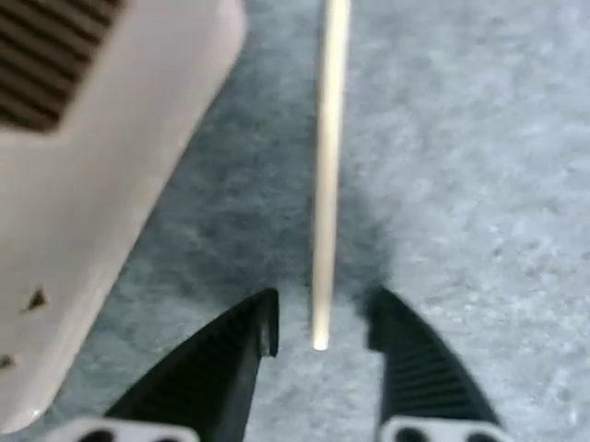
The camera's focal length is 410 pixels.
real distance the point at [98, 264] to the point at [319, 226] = 0.065 m
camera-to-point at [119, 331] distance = 0.125 m
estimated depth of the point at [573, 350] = 0.131 m
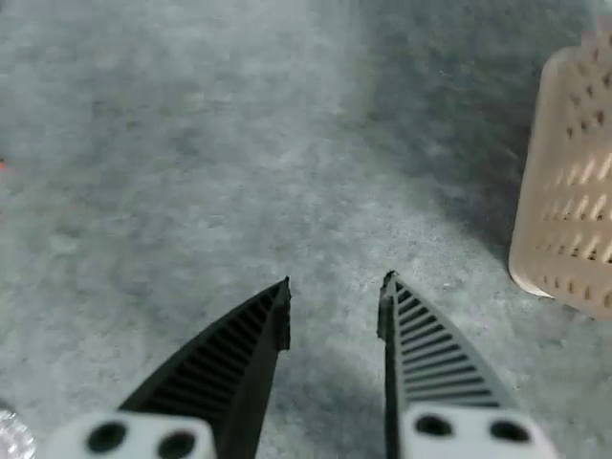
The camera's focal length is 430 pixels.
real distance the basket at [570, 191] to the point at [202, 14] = 0.238 m
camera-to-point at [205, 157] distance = 0.281 m
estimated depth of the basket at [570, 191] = 0.193 m
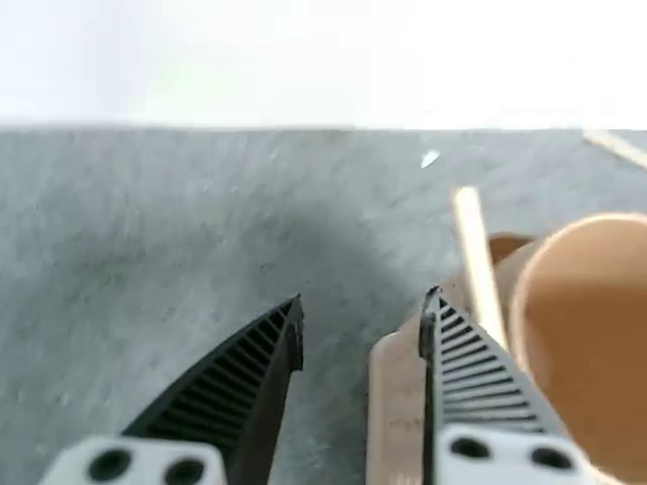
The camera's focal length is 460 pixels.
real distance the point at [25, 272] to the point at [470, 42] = 0.329 m
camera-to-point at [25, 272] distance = 0.306 m
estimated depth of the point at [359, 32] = 0.286 m
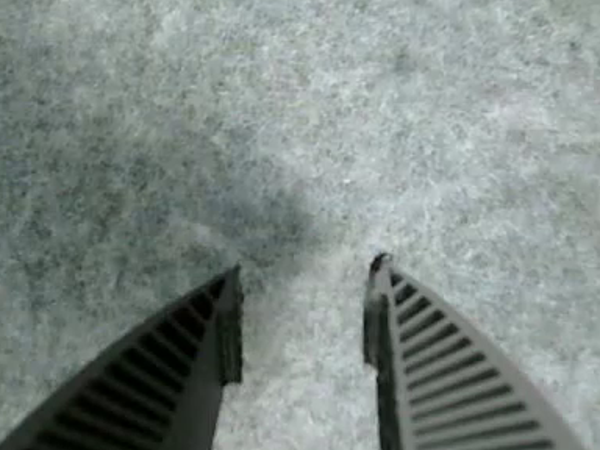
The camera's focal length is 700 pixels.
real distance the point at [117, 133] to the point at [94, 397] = 0.077 m
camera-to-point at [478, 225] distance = 0.148 m
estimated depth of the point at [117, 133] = 0.156 m
